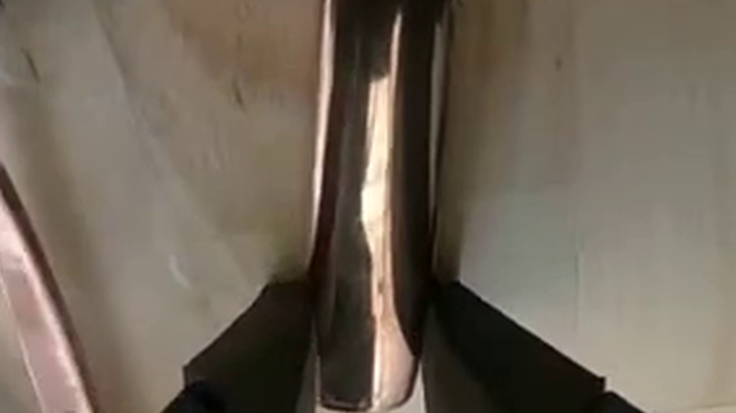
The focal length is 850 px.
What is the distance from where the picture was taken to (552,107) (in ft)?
0.30

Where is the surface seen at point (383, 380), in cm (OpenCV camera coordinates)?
(0.2, 2.1, 10.4)

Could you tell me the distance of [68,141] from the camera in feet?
0.29

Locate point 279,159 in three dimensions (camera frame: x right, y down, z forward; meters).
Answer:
(-0.010, -0.005, 0.091)

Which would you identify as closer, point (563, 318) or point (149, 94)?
point (149, 94)

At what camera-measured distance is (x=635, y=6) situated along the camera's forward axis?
84 millimetres

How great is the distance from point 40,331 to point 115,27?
0.04 meters

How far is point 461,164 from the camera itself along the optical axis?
0.09 metres

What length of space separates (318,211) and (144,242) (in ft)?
0.07

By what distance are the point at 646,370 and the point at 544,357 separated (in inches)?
1.44

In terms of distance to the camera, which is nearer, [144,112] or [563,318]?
[144,112]

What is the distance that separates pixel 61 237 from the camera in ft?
0.31

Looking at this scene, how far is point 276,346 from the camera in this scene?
0.08 metres

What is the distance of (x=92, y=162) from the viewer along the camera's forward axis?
0.09 meters

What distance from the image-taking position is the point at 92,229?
0.308ft

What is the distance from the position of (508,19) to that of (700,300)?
0.155 ft

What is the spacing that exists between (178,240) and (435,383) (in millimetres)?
33

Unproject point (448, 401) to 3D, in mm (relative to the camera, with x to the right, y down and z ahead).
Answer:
(8, 21, 91)

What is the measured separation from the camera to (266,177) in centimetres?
9.2

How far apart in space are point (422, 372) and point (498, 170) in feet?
0.08
